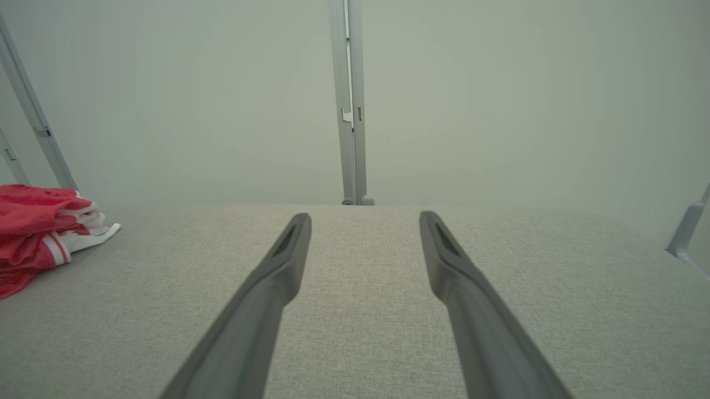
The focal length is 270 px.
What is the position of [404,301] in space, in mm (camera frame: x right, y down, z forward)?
(50, 105, 279)

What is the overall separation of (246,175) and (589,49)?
3.120 ft

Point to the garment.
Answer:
[39, 233]

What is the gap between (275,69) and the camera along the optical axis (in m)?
0.71

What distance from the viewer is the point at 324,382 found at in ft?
0.70

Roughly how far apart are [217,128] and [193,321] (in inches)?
26.34

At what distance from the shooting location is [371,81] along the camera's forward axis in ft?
2.32

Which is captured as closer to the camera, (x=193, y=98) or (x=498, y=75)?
(x=498, y=75)

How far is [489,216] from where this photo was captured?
442 millimetres

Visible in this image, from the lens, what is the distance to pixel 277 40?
687 millimetres

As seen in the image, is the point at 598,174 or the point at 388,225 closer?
the point at 388,225

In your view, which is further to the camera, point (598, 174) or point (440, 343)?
point (598, 174)

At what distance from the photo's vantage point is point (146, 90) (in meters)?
0.77

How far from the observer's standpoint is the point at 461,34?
638mm

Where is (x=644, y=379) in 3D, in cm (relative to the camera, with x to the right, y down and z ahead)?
(22.8, 14.2, 20.0)

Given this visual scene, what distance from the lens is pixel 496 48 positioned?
25.17 inches

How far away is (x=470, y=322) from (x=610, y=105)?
878 millimetres

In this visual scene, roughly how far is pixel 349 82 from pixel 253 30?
0.27 meters
